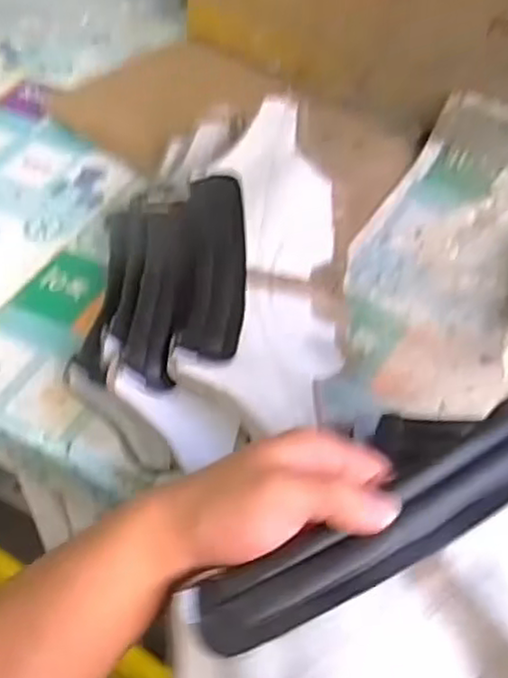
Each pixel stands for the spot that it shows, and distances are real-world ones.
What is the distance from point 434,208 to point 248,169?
0.610ft

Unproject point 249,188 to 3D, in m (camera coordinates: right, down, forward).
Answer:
(-0.010, -0.131, 0.679)

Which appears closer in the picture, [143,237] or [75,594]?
[75,594]

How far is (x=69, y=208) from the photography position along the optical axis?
725mm

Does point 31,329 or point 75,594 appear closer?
point 75,594

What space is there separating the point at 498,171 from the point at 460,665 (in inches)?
22.18

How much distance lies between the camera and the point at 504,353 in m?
0.617

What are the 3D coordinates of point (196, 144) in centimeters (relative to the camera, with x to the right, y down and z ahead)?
(-6.3, -18.4, 73.2)

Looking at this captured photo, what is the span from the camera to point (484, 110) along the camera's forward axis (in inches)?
30.45

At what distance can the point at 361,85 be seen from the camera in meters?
0.849

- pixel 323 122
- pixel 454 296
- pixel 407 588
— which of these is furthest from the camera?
pixel 323 122

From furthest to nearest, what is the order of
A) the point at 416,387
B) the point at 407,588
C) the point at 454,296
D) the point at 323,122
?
the point at 323,122, the point at 454,296, the point at 416,387, the point at 407,588

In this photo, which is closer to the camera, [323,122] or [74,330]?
[74,330]

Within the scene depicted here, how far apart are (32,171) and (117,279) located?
0.809 feet

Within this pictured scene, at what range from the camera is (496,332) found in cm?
63.6

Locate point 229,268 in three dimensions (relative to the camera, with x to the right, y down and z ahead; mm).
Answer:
(-24, -54, 607)

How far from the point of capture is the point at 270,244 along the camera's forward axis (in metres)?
0.644

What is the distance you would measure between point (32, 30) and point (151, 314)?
590mm

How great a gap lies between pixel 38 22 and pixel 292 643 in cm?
88.4

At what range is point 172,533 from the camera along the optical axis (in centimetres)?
35.0

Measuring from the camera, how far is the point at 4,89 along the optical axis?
0.879m

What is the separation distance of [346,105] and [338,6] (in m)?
0.095

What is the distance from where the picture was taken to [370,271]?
0.668m
